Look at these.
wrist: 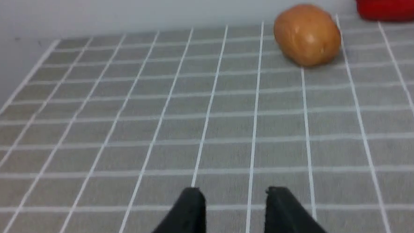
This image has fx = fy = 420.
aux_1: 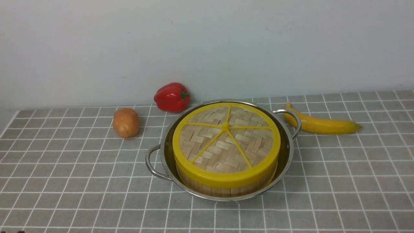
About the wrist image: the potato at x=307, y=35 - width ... 6.2 centimeters
